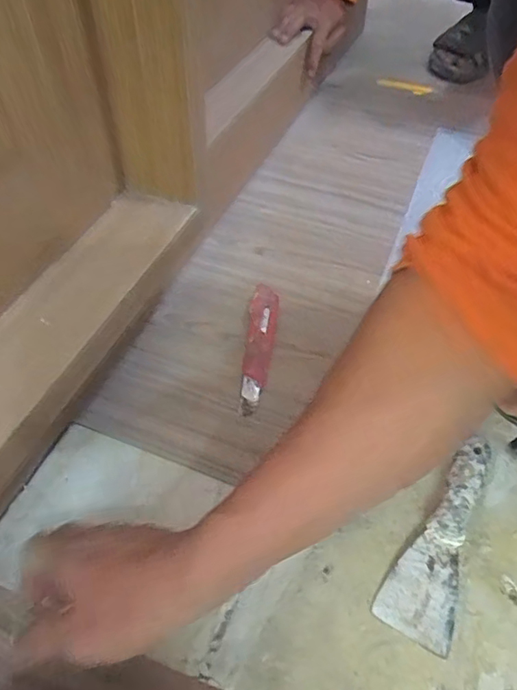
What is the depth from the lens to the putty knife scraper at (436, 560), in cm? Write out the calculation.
Opposite edges: (475, 436), (427, 650)
Actual span across the view ≈ 19.0 cm
Span in the image = √((475 − 427)² + (650 − 436)²) = 219 px
Focal length ≈ 490 px
Distance from the camera = focal length × actual span ÷ span in the image = 490 × 19.0 ÷ 219 = 42.5 cm
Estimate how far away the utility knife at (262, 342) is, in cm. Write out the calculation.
Opposite edges: (265, 285), (251, 413)
Actual span across the view ≈ 14.1 cm
Span in the image = √((265 − 251)² + (413 − 285)²) = 129 px
Distance from the camera = focal length × actual span ÷ span in the image = 490 × 14.1 ÷ 129 = 53.6 cm
